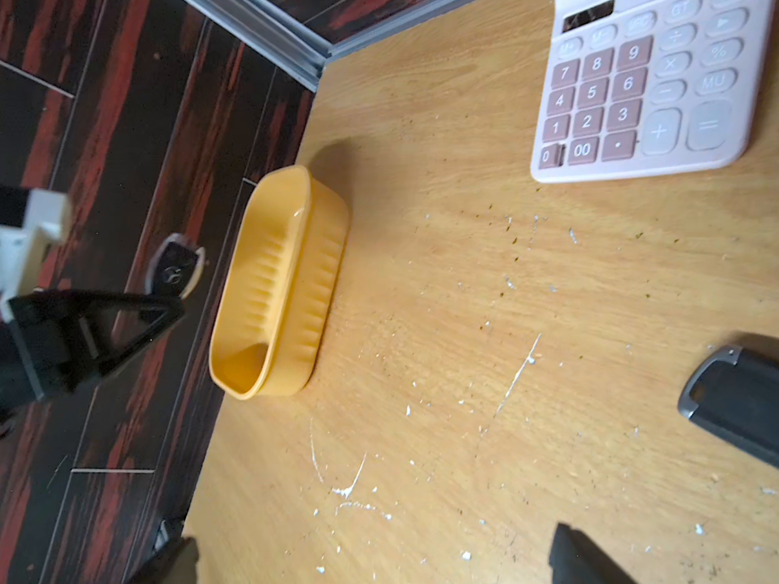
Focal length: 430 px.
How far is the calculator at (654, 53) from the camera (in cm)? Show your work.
Physical size ≈ 12.5 cm
Endpoints: (551, 42), (761, 66)
Size in the image = √((761 − 551)² + (66 − 42)²) = 211 px
Depth = focal length × physical size ÷ size in the image = 430 × 12.5 ÷ 211 = 25.5 cm
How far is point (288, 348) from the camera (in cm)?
44.7
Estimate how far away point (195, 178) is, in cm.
63.5
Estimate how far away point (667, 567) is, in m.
0.209
